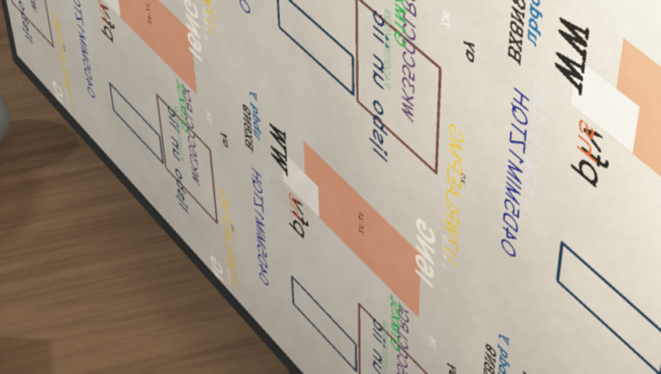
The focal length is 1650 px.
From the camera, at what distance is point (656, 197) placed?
43.1 centimetres

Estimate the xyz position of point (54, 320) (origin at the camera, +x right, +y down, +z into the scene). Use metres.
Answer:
(-0.149, 0.072, 0.895)

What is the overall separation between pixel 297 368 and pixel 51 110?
1.182 ft

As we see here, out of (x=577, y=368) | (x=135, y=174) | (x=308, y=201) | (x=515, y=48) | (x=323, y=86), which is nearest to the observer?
(x=515, y=48)

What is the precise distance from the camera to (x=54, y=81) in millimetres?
830

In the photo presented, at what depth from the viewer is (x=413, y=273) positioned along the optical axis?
57.5 cm

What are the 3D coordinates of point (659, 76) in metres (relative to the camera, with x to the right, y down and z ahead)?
(0.081, -0.027, 0.408)

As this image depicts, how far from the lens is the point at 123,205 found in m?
0.956

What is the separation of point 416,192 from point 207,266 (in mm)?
229

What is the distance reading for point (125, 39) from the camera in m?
0.717

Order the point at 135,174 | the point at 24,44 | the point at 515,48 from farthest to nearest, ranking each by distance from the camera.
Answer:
the point at 24,44 → the point at 135,174 → the point at 515,48

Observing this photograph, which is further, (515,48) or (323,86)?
(323,86)

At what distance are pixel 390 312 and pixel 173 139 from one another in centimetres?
16.1

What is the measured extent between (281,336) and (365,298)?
10.3 centimetres

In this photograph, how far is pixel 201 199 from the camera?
28.47 inches

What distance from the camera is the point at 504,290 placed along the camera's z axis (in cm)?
52.4

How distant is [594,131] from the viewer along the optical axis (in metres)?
0.442

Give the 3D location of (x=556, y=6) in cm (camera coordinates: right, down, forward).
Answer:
(5.9, -4.7, 43.2)

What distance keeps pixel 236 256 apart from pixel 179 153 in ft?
0.169

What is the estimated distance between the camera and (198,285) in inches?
35.85

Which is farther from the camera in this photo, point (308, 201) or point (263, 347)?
point (263, 347)

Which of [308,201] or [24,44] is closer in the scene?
[308,201]

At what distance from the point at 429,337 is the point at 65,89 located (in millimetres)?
304
